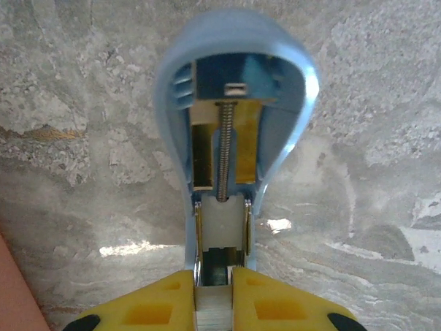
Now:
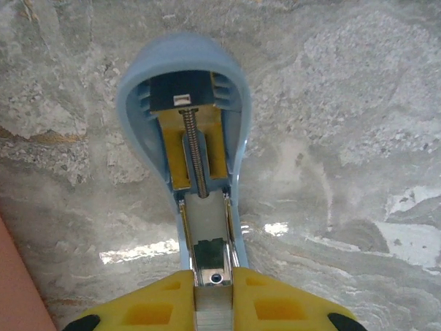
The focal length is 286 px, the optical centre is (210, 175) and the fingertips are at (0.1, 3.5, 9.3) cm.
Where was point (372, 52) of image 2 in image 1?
[407, 39]
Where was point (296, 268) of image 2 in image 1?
[313, 276]
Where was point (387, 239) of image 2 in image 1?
[413, 246]
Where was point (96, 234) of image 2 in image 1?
[97, 239]
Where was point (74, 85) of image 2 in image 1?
[72, 75]
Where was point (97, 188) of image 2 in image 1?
[98, 189]
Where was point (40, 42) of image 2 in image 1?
[34, 25]
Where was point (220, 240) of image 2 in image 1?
[233, 249]
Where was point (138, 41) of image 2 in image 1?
[145, 25]
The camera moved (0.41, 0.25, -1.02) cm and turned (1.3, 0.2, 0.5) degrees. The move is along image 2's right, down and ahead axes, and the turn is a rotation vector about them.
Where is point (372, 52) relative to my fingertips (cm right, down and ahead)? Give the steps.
In image 1: (407, 39)
Lens distortion: small
Without the rotation = (407, 39) rotated by (-1.3, -0.2, -0.5) degrees = (402, 46)
Shift in x = 402 - 372 = 30 px
Pixels from centre = 402 - 210 = 192 px
Depth = (focal length * move right - pixels from centre * move ahead) / shift = (286 * 0.41 - 192 * (-1.02)) / 30 = (117.26 - (-195.84)) / 30 = 313.1 / 30 = 10.4 cm
Right of the camera = (x - centre x) * depth / focal length = (372 - 210) * 10.4 / 286 = 5.9 cm
Down from the camera = (y - centre y) * depth / focal length = (52 - 175) * 10.4 / 286 = -4.5 cm
From the fingertips = (right, down, depth) - fingertips = (5.9, -4.5, 10.4) - (0.1, 3.5, 9.3) = (5.8, -8.0, 1.1) cm
Would the fingertips close on that exact spot? no
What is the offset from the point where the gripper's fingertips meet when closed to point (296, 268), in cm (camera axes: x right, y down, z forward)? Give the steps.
In image 1: (313, 276)
Lens distortion: small
Without the rotation = (313, 276) rotated by (-1.3, -0.2, -0.5) degrees = (314, 282)
Shift in x = 314 - 296 = 18 px
Pixels from centre = 314 - 210 = 104 px
Depth = (focal length * move right - pixels from centre * move ahead) / shift = (286 * 0.41 - 104 * (-1.02)) / 18 = (117.26 - (-106.08)) / 18 = 223.34 / 18 = 12.4 cm
Right of the camera = (x - centre x) * depth / focal length = (296 - 210) * 12.4 / 286 = 3.7 cm
Down from the camera = (y - centre y) * depth / focal length = (268 - 175) * 12.4 / 286 = 4.0 cm
From the fingertips = (right, down, depth) - fingertips = (3.7, 4.0, 12.4) - (0.1, 3.5, 9.3) = (3.6, 0.5, 3.1) cm
Would the fingertips close on that exact spot? no
